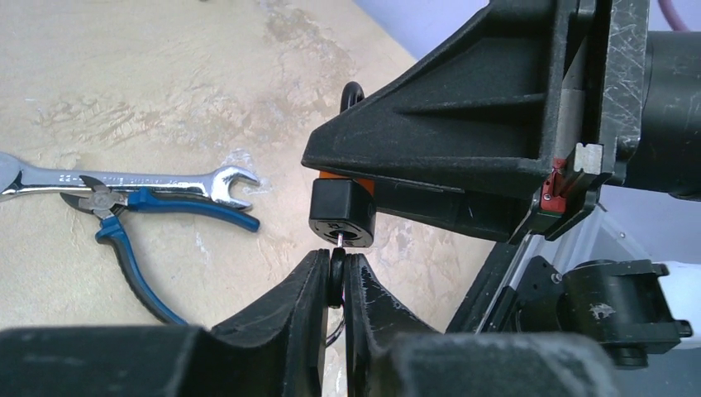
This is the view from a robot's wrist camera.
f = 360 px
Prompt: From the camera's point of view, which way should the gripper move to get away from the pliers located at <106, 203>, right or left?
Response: Right.

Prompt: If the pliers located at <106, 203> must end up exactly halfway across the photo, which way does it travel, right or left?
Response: Right.

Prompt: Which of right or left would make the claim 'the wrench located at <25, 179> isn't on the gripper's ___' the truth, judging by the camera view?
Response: Right.

